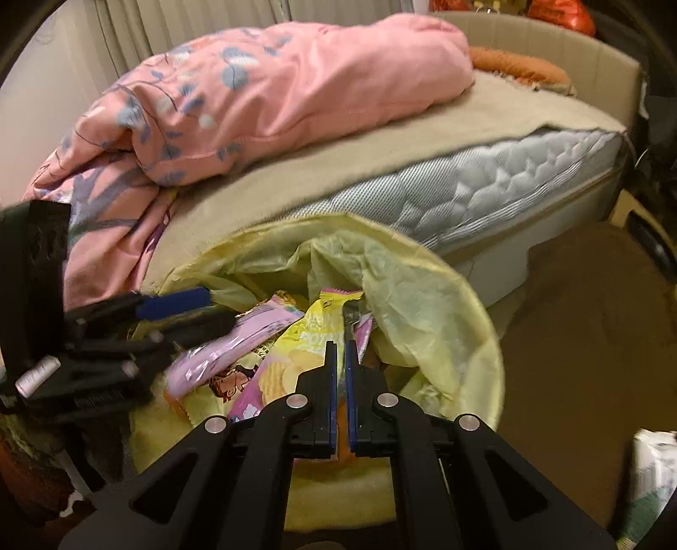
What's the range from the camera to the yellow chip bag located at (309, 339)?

About 6.8 inches.

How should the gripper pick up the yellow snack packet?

Pinch it gently by its upper edge and lift it slowly so the thin packaging doesn't tear.

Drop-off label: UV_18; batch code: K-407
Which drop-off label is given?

The drop-off label is UV_18.

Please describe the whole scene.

A black gripper points down into a bin with a pale yellow liner that has several snack wrappers in it. Behind the bin is a bed with a bare patterned mattress edge, a beige cover and a bunched-up pink floral quilt. Another black mechanical part with a blue piece shows at the left, and something dark brown lies to the right.

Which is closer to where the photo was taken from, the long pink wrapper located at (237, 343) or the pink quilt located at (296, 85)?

The long pink wrapper.

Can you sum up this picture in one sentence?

A black gripper reaches over a lined bin holding colourful snack wrappers, beside a bed in a room.

